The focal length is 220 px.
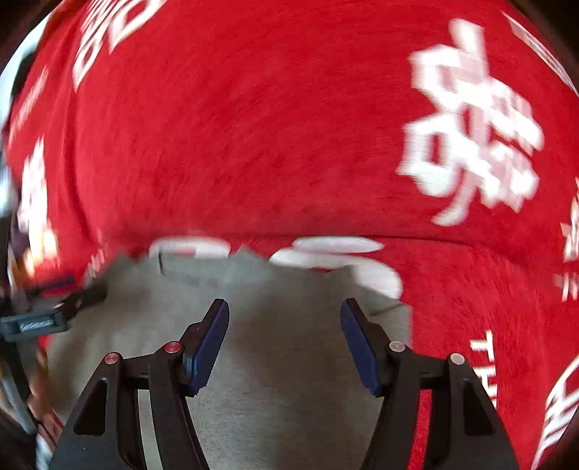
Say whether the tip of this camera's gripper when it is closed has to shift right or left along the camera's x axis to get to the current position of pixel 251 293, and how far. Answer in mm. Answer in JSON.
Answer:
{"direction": "left", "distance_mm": 32}

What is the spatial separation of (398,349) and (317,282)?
0.134 metres

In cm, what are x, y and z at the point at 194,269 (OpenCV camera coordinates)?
(-10.7, 2.8, 25.0)

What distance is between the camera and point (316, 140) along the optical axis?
156 mm

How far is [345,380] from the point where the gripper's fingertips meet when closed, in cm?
7.5

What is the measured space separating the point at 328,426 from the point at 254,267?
16.0 cm

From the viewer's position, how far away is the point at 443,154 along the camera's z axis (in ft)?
0.446

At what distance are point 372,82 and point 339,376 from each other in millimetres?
217

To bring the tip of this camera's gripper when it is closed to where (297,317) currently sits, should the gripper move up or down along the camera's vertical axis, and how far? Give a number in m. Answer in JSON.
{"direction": "down", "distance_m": 0.024}

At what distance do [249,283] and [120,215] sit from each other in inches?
8.74

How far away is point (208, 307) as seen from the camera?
20.7 cm

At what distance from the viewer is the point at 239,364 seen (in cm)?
16.1

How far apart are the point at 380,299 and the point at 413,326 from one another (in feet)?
0.137

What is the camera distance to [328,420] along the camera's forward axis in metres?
0.117

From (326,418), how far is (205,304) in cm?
15.4

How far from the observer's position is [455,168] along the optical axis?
0.139m

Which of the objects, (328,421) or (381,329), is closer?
(381,329)

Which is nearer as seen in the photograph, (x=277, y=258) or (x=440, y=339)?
(x=440, y=339)

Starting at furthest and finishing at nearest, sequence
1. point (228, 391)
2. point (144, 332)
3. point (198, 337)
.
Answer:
1. point (144, 332)
2. point (228, 391)
3. point (198, 337)

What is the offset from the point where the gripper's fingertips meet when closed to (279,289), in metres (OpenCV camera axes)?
(-0.005, 0.003, 0.074)

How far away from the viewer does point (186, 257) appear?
271 mm

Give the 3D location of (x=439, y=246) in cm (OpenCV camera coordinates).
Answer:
(19.1, 0.0, 22.5)

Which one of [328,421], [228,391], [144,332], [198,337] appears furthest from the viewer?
[144,332]

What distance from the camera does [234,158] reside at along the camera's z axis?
17.7cm

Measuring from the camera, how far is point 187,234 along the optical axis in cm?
27.0

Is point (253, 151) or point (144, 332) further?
point (144, 332)

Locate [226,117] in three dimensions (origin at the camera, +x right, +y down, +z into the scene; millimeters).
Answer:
(-47, -105, 156)
